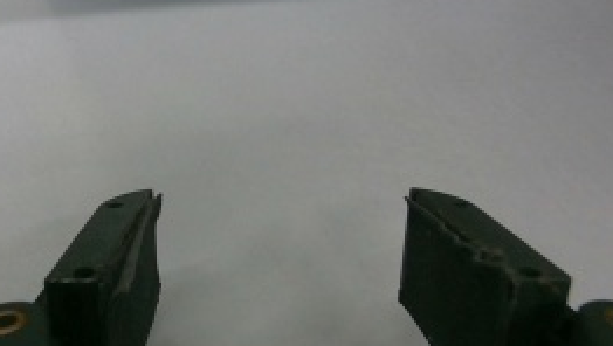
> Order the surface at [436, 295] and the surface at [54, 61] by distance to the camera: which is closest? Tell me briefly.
The surface at [436, 295] is closer.
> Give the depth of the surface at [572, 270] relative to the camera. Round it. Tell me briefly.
Close to 15 centimeters.
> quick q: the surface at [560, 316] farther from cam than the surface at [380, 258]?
nope
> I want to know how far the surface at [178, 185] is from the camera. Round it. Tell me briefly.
About 13 centimeters from the camera.
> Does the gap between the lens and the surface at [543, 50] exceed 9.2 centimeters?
yep
